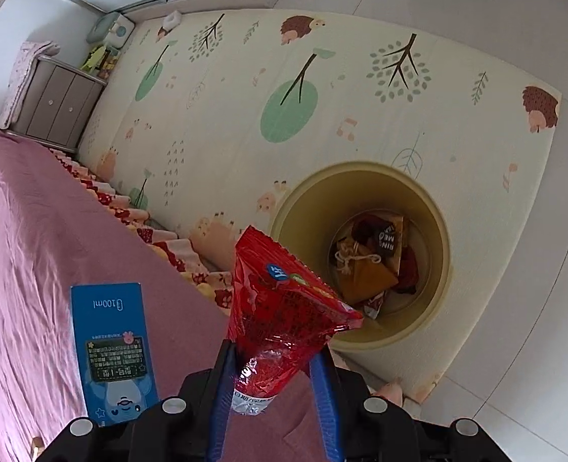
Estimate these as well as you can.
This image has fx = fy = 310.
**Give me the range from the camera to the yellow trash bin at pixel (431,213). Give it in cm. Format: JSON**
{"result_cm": 41.0}

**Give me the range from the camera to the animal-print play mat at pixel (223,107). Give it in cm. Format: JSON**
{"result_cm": 94.1}

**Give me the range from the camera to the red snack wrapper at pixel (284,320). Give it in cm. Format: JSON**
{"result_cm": 9.8}

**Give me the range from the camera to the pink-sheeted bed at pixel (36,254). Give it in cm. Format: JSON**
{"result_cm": 44.1}

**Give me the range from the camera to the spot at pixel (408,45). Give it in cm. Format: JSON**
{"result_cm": 70.1}

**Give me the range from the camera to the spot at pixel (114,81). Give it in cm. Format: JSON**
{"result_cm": 133.8}

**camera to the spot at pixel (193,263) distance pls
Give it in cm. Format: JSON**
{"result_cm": 74.1}

